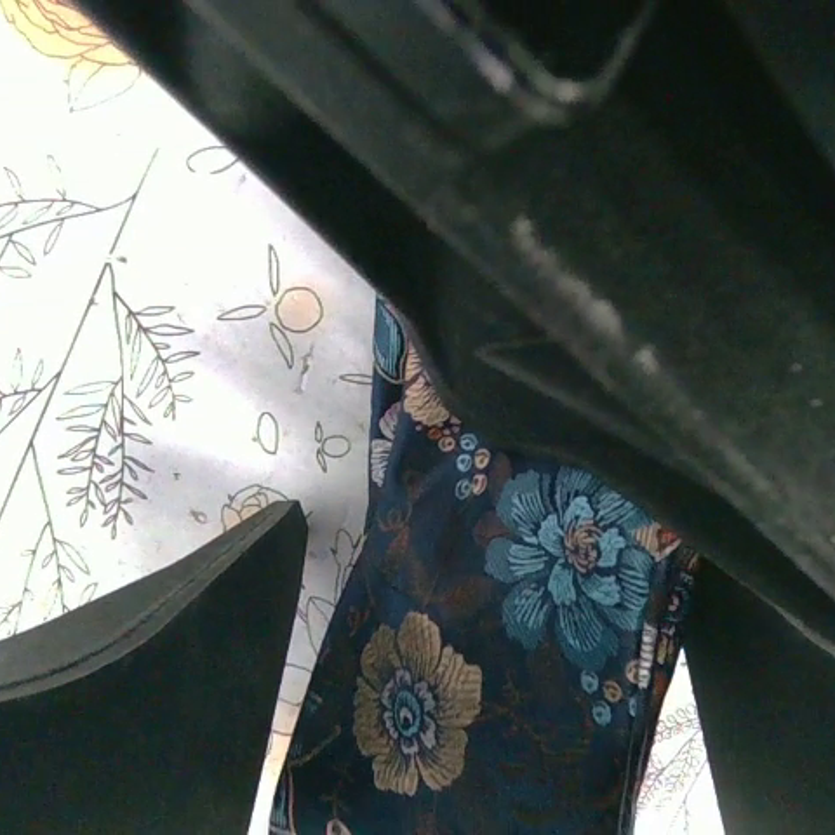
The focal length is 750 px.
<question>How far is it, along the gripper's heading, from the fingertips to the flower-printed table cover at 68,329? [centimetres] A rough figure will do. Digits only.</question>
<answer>3</answer>
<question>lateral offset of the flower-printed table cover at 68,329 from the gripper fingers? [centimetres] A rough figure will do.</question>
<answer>left by 8</answer>
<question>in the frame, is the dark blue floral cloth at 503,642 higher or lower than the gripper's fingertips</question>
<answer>lower</answer>
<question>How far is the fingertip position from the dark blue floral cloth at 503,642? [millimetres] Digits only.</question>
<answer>48</answer>
